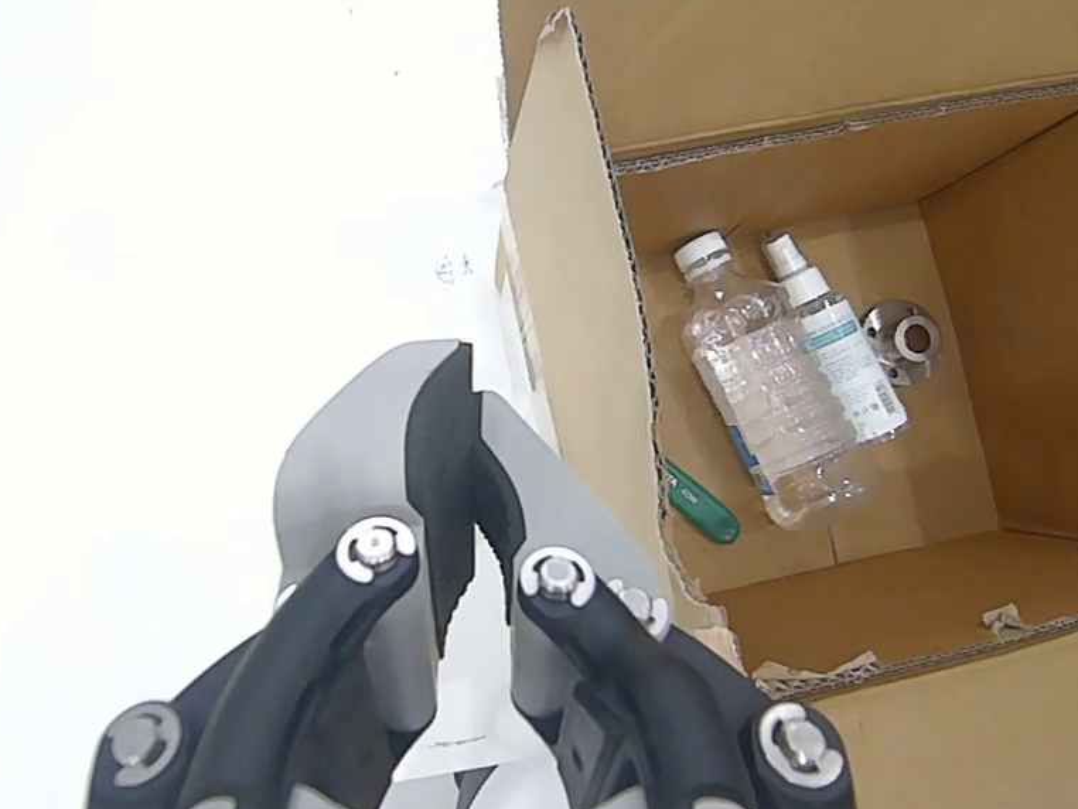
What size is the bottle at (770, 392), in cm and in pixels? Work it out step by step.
Real size ≈ 17.5 cm
Edge pixels: (696, 239), (827, 507)
Size in the image = √((827 - 696)² + (507 - 239)²) = 298 px
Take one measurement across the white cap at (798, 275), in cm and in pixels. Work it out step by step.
Real size ≈ 4.4 cm
Edge pixels: (777, 237), (812, 298)
Size in the image = √((812 - 777)² + (298 - 237)²) = 70 px
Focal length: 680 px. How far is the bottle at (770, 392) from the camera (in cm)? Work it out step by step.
Distance from the camera = focal length · real size / size in the image = 680 · 17.5 / 298 = 39.9 cm
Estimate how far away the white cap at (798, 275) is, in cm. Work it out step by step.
Distance from the camera = focal length · real size / size in the image = 680 · 4.4 / 70 = 42.7 cm
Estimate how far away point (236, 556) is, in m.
0.43
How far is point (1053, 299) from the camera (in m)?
0.36
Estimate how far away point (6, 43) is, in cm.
44.7
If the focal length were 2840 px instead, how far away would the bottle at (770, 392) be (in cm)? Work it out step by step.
Distance from the camera = focal length · real size / size in the image = 2840 · 17.5 / 298 = 166.8 cm
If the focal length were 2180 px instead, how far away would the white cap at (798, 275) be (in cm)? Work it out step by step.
Distance from the camera = focal length · real size / size in the image = 2180 · 4.4 / 70 = 137.0 cm
